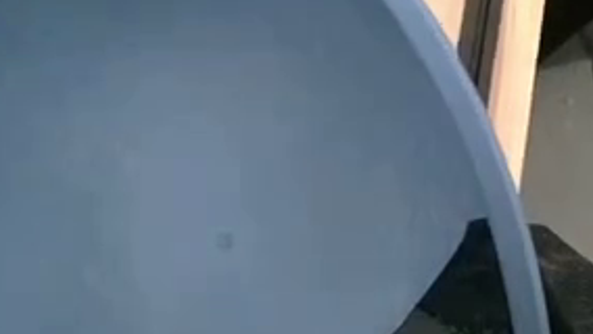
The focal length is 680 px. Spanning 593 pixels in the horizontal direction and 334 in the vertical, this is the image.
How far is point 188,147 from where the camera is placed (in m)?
0.146

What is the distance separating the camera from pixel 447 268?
0.085 m

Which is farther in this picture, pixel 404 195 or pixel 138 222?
pixel 138 222

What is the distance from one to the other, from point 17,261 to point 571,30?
958 mm

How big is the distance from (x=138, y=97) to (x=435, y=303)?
3.52 inches

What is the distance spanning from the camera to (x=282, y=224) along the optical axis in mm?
138

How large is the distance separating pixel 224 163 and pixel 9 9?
49mm

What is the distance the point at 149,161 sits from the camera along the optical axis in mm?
151

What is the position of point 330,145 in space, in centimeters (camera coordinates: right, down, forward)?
(0.7, -0.4, 12.8)

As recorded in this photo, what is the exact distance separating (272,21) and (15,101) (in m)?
0.059

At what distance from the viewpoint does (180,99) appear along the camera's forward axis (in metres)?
0.143

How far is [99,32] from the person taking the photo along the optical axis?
0.142 meters

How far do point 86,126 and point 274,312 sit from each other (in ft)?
0.178

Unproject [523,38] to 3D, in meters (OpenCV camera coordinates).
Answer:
(0.113, -0.064, 0.325)

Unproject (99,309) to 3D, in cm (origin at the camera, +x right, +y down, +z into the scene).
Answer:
(-4.1, 3.0, 15.9)

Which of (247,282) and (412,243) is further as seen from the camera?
(247,282)

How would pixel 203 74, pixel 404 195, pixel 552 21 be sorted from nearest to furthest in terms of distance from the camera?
pixel 404 195 < pixel 203 74 < pixel 552 21

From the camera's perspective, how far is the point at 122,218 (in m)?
0.155

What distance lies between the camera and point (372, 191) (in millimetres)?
123

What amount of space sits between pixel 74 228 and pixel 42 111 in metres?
0.026

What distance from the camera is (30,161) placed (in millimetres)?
155

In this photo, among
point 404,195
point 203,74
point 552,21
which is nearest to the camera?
point 404,195

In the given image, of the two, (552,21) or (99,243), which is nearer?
(99,243)
